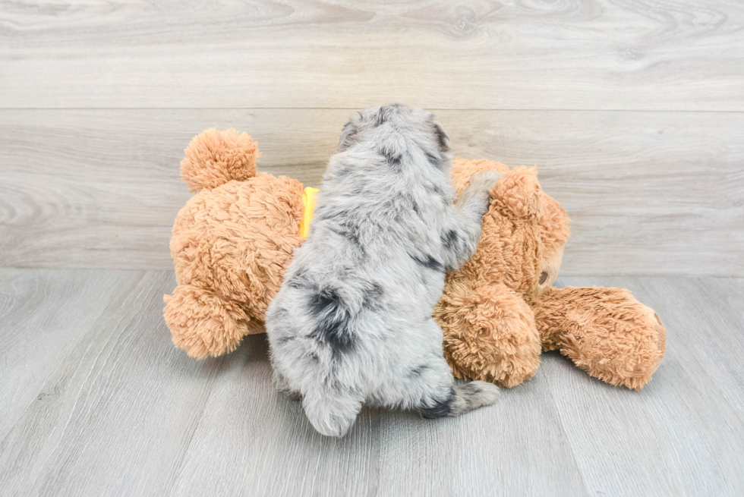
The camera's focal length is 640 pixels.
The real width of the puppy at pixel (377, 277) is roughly 12 centimetres.
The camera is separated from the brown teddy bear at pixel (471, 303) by 55 centimetres.
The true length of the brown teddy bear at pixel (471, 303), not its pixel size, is 43 centimetres.
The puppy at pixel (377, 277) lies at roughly 49 centimetres from the camera.
